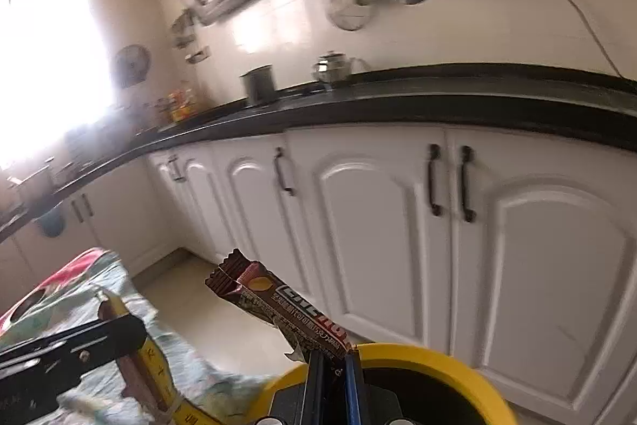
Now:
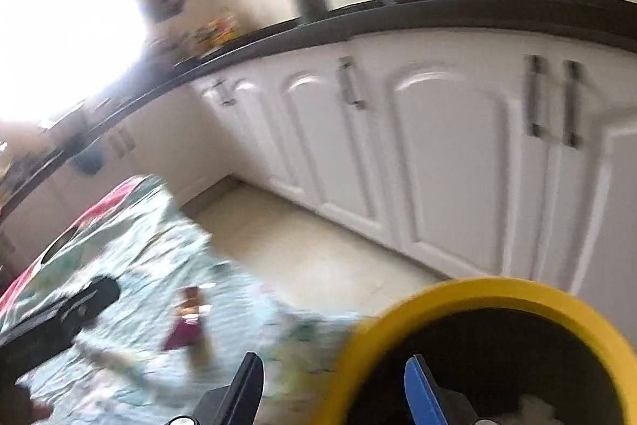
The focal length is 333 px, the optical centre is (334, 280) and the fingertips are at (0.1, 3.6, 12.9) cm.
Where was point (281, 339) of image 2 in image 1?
[206, 391]
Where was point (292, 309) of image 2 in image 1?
[217, 371]
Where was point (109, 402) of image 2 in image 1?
out of view
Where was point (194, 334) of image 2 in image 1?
[146, 386]
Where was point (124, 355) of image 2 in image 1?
[90, 402]
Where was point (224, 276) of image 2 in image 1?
[168, 344]
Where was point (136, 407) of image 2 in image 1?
out of view
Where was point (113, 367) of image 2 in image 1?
[81, 411]
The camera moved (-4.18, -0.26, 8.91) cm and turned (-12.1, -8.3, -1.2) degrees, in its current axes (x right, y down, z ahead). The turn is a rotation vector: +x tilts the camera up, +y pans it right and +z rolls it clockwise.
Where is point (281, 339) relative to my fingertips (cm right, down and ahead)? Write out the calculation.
Match in image 1: (206, 391)
Lens distortion: too large to triangulate
Depth ≈ 23.2 cm
Right of the camera = (x − centre x) × depth ÷ focal length = (281 − 334) × 23.2 ÷ 333 = -3.7 cm
Down from the camera = (y − centre y) × depth ÷ focal length = (339 − 280) × 23.2 ÷ 333 = 4.1 cm
Offset = (right, down, depth) − fingertips = (-3.7, 4.1, 23.2) − (0.1, 3.6, 12.9) = (-3.8, 0.5, 10.3) cm
Between the fingers? no
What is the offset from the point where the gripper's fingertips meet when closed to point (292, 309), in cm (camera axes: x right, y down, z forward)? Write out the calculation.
Match in image 1: (217, 371)
Lens distortion: too large to triangulate
Depth ≈ 25.7 cm
Right of the camera = (x − centre x) × depth ÷ focal length = (292 − 334) × 25.7 ÷ 333 = -3.2 cm
Down from the camera = (y − centre y) × depth ÷ focal length = (309 − 280) × 25.7 ÷ 333 = 2.2 cm
Offset = (right, down, depth) − fingertips = (-3.2, 2.2, 25.7) − (0.1, 3.6, 12.9) = (-3.3, -1.4, 12.8) cm
Between the fingers? no
